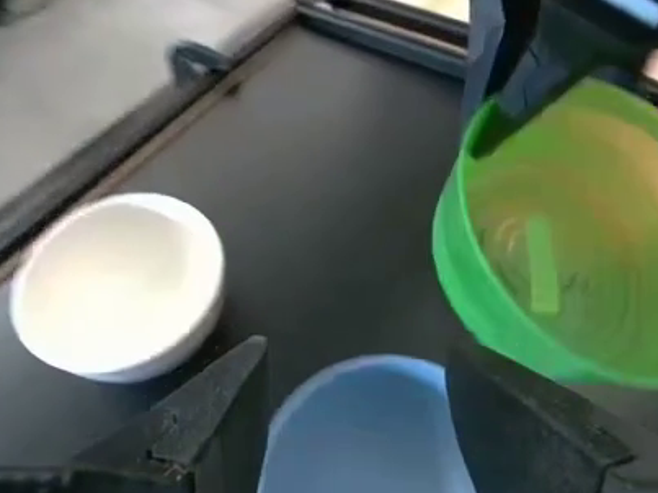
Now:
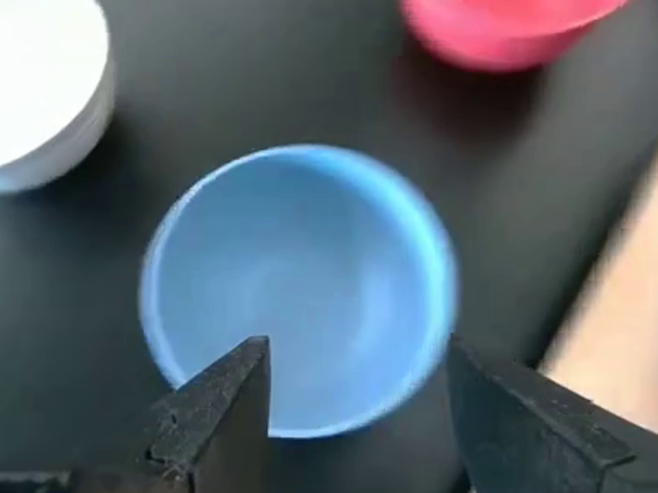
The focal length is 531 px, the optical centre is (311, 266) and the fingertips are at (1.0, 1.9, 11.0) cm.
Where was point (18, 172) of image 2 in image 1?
[144, 369]
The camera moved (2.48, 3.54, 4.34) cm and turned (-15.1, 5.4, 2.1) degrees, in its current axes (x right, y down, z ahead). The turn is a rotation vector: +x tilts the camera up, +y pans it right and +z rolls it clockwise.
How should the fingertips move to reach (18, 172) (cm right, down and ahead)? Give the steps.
Same point in image 1: (144, 369)
Lens distortion: small
With the camera's turn undone = (144, 369) rotated by (15.1, -5.4, -2.1) degrees = (92, 236)
Disparity in x = 92 − 18 = 74 px
Pixels from centre = 92 − 311 = -219 px
Depth = (focal length × move right − pixels from centre × move ahead) ÷ disparity = (531 × 2.48 − (-219) × 4.34) ÷ 74 = (1316.88 − (-950.46)) ÷ 74 = 2267.34 ÷ 74 = 30.6 cm
Right of the camera ≈ -17.0 cm
Down from the camera ≈ -5.5 cm
From the fingertips = (right, down, depth) − fingertips = (-17.0, -5.5, 30.6) − (1.0, 1.9, 11.0) = (-18.0, -7.4, 19.6) cm
If I closed now, would that point be between the fingertips? no
